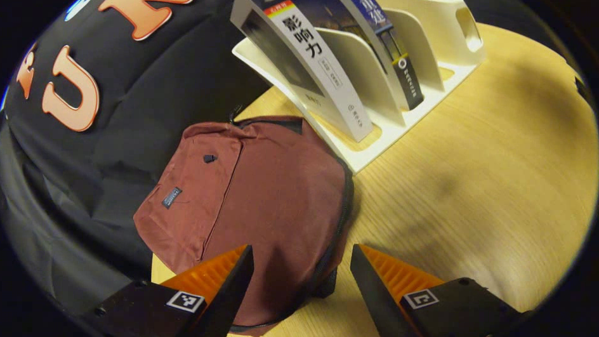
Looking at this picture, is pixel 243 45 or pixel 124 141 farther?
pixel 124 141

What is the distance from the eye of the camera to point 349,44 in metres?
0.151

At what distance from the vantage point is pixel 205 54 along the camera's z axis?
395 mm

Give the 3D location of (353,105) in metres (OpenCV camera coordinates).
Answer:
(0.061, -0.081, 0.213)

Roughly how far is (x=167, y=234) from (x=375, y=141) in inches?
13.59

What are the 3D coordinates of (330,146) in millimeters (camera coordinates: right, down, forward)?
(32, -25, 207)

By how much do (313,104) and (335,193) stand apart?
0.173 m

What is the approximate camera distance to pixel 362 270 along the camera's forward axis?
0.116m

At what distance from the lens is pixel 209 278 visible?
0.291 feet

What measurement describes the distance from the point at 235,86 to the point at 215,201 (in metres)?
0.405

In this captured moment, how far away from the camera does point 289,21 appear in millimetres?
138

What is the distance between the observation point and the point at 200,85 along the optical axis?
1.486ft

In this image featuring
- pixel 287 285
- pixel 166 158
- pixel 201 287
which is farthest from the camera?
pixel 166 158

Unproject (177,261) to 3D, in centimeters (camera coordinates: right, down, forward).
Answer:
(-17.8, 15.5, 22.8)

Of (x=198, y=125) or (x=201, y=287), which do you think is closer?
(x=201, y=287)

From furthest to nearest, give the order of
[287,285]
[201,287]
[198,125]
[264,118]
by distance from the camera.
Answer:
1. [198,125]
2. [264,118]
3. [287,285]
4. [201,287]

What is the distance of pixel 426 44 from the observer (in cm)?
15.0

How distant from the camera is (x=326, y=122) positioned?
302mm

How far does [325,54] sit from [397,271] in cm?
21.0

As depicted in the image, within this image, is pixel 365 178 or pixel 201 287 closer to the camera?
pixel 201 287

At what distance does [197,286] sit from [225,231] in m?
0.150

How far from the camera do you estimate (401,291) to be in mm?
73

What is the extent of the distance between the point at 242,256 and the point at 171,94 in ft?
1.703
